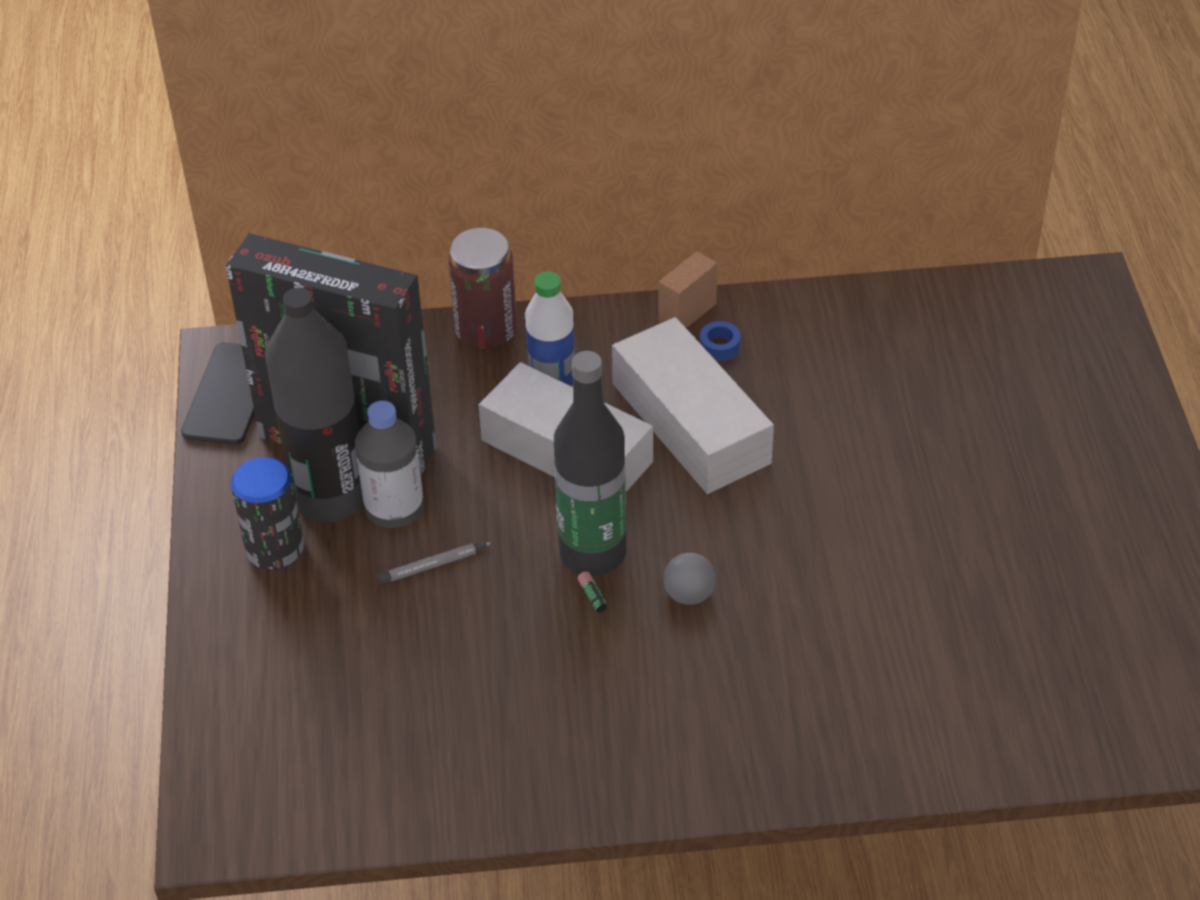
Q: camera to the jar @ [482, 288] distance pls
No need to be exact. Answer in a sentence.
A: Seen from the camera, the jar @ [482, 288] lies at a depth of 2.6 m.
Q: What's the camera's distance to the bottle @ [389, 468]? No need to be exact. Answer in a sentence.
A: In this image, the depth of the bottle @ [389, 468] is roughly 2.4 m.
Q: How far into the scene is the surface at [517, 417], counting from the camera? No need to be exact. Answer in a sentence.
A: Relative to the camera, the surface at [517, 417] sits at a depth of 2.5 m.
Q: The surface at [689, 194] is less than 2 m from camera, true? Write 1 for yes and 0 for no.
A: 0
